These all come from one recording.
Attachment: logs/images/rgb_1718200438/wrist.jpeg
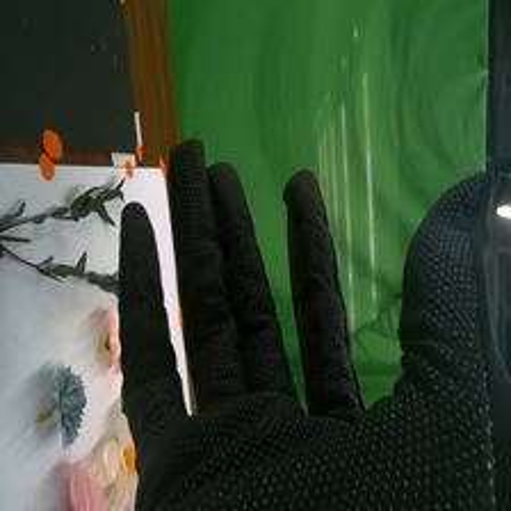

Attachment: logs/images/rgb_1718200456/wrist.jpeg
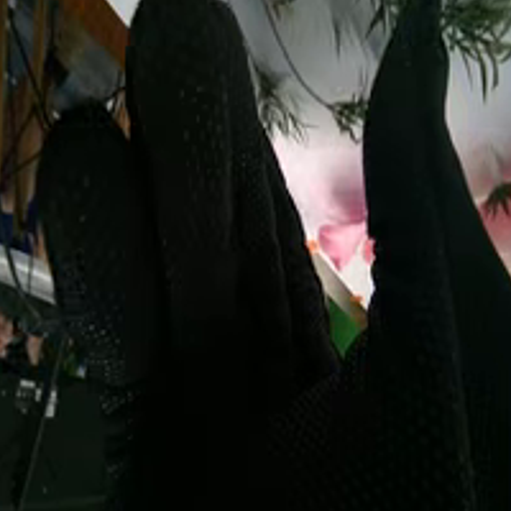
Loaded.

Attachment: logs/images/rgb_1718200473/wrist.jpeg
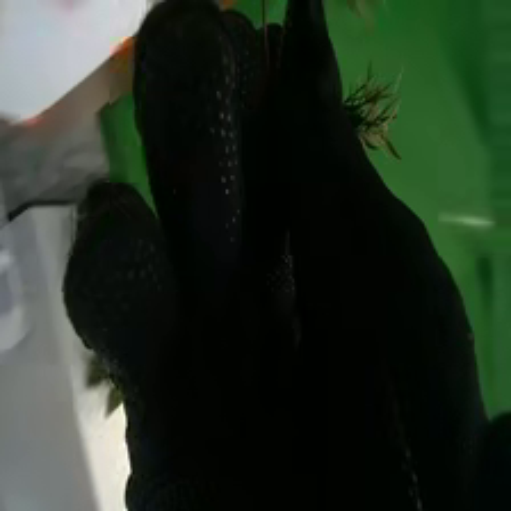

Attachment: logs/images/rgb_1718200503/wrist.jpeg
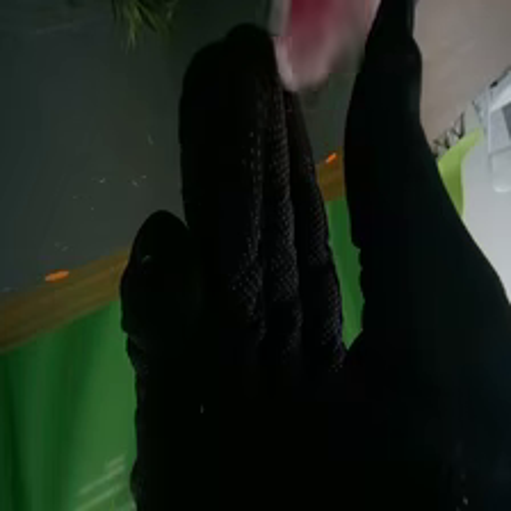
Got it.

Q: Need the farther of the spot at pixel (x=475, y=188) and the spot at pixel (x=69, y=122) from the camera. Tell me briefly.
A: I'd go with the spot at pixel (x=475, y=188).
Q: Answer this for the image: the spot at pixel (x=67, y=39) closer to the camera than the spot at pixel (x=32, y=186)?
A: yes
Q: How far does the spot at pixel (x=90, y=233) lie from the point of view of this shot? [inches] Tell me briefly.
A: I'd estimate 8.5 inches.
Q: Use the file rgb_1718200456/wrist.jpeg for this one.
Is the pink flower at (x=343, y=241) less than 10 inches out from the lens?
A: yes
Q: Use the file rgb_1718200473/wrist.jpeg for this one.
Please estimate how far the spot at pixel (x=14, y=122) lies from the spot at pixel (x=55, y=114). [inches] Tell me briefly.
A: Looks like 1.8 inches.
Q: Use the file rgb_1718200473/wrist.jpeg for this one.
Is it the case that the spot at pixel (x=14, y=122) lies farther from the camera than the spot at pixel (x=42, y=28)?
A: yes
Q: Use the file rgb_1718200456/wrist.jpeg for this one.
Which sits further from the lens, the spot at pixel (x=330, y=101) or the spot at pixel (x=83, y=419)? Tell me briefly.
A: Probably the spot at pixel (x=83, y=419).
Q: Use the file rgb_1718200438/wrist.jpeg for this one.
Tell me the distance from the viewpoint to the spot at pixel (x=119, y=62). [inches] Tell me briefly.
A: Looks like 12.3 inches.
